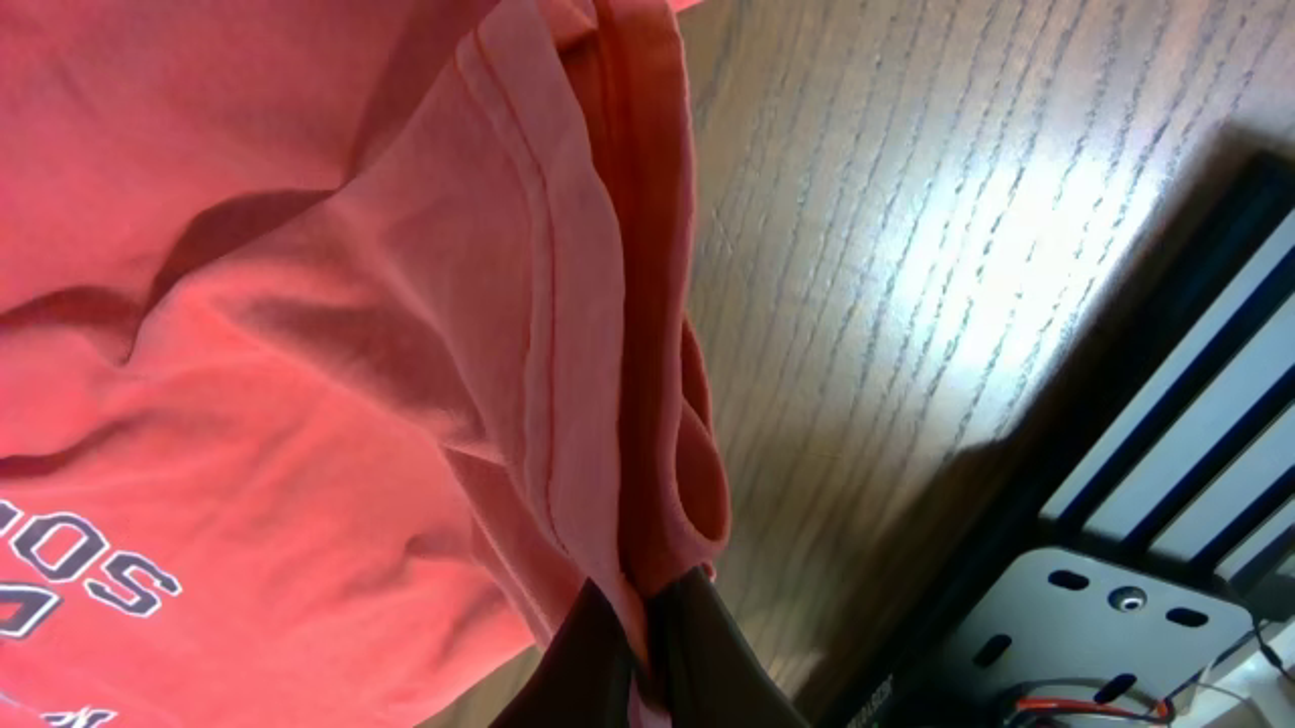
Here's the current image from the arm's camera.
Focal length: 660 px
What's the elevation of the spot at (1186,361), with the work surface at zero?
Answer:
Roughly 19 mm.
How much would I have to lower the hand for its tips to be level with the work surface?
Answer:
Roughly 106 mm.
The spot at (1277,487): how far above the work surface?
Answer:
Roughly 19 mm.
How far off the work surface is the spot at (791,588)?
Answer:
Roughly 0 mm.
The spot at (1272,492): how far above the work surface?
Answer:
Roughly 20 mm.
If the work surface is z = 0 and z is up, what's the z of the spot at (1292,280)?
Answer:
Roughly 19 mm.
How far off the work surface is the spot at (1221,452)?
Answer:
Roughly 20 mm.
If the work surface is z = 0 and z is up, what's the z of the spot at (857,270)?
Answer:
Roughly 0 mm.
